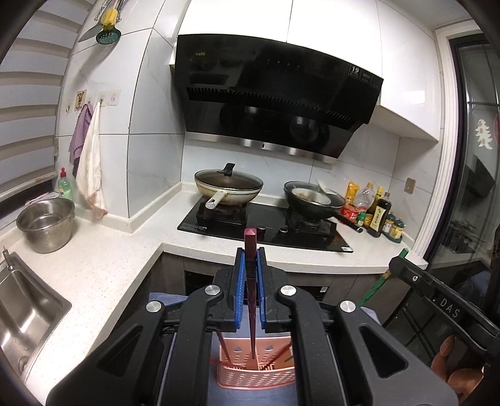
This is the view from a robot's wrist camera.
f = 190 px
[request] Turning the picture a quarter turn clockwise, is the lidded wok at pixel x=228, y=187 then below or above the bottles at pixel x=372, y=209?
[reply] Above
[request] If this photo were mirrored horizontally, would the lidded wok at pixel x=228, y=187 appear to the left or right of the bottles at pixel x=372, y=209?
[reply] Right
